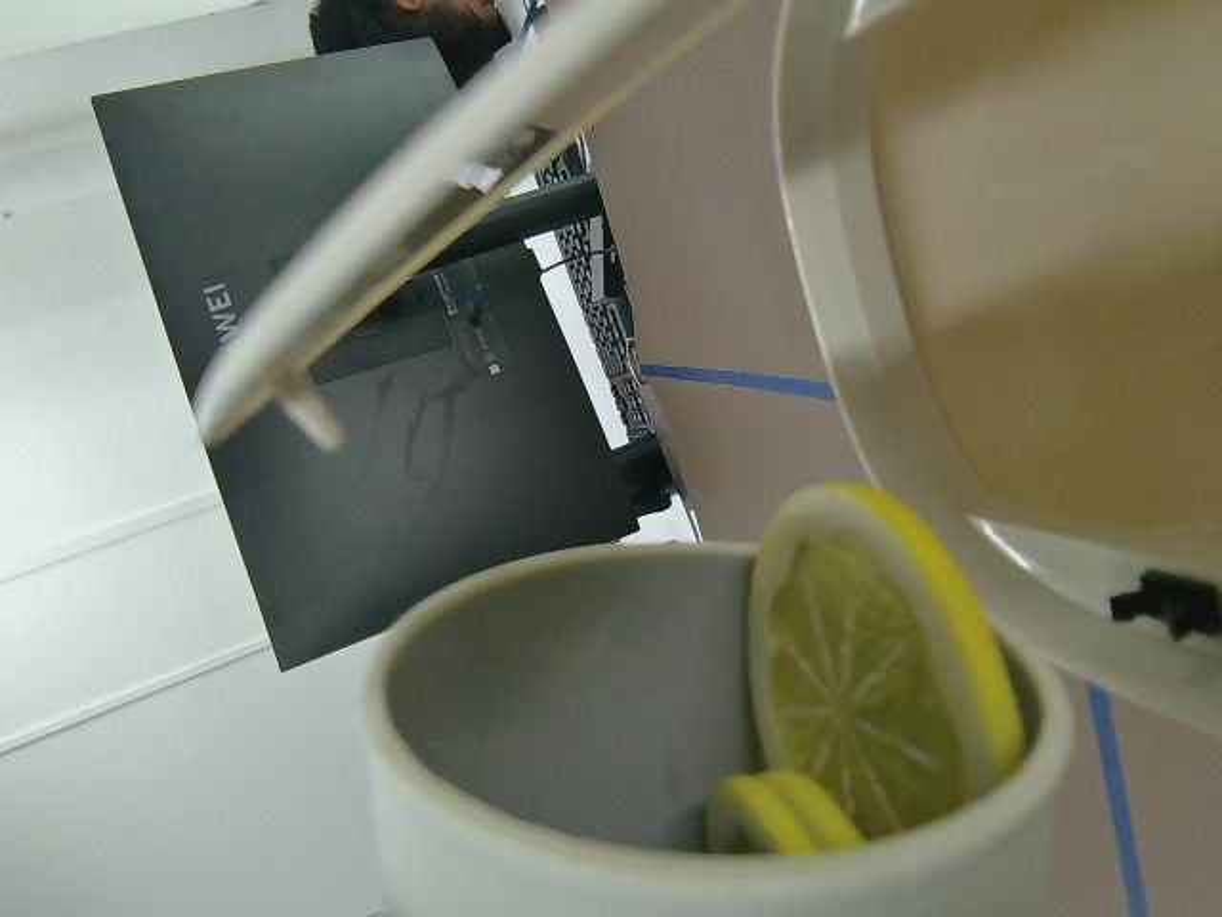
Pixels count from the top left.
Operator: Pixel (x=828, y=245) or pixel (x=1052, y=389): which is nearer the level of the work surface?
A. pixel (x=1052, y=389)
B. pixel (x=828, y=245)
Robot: A
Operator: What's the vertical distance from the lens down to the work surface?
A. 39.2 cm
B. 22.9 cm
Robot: B
